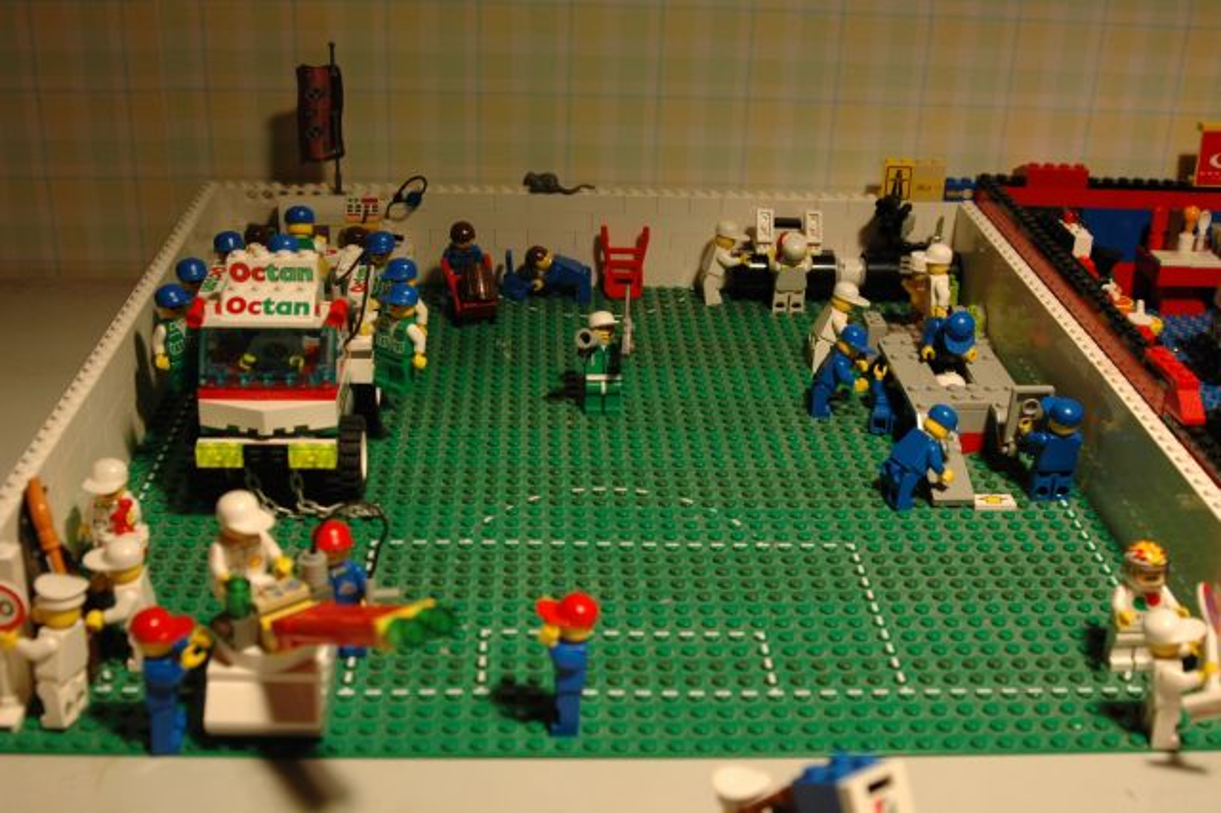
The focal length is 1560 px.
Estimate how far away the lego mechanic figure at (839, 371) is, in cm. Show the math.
Edge pixels: (865, 328), (810, 416)
Real size ≈ 4.3 cm
Size in the image = √((865 − 810)² + (416 − 328)²) = 104 px
Depth = focal length × real size ÷ size in the image = 1560 × 4.3 ÷ 104 = 64.5 cm
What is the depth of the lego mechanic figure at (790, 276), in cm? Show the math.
Edge pixels: (790, 229), (790, 313)
Real size ≈ 4.1 cm
Size in the image = 313 − 229 = 84 px
Depth = focal length × real size ÷ size in the image = 1560 × 4.1 ÷ 84 = 76.1 cm
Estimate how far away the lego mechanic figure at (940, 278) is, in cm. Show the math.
Edge pixels: (938, 240), (938, 316)
Real size ≈ 3.6 cm
Size in the image = 316 − 240 = 76 px
Depth = focal length × real size ÷ size in the image = 1560 × 3.6 ÷ 76 = 73.9 cm
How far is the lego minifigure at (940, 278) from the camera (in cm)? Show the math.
Edge pixels: (938, 240), (938, 316)
Real size ≈ 3.6 cm
Size in the image = 316 − 240 = 76 px
Depth = focal length × real size ÷ size in the image = 1560 × 3.6 ÷ 76 = 73.9 cm
